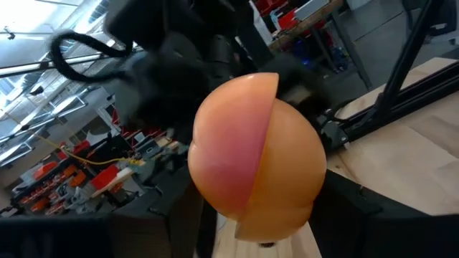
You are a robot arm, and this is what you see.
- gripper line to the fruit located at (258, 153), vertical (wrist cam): up: 1 in
